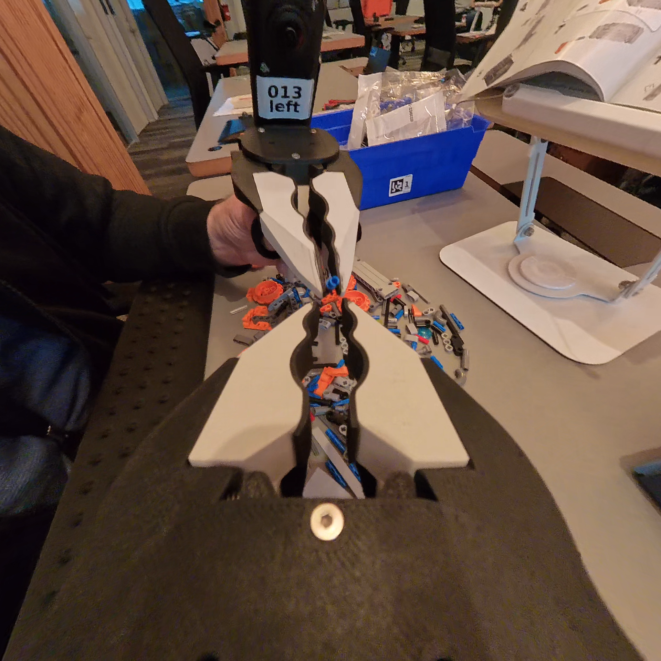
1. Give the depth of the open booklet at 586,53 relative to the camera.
Approximately 20.2cm
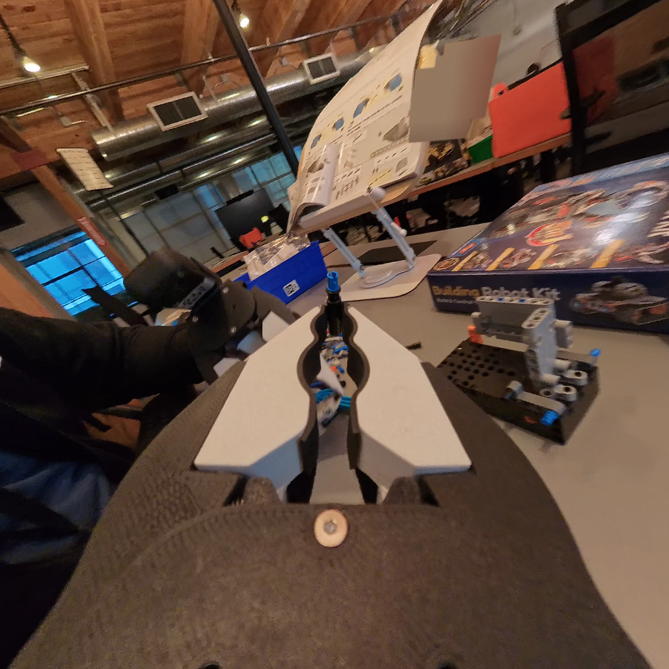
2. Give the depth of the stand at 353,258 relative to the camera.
Approximately 64.3cm
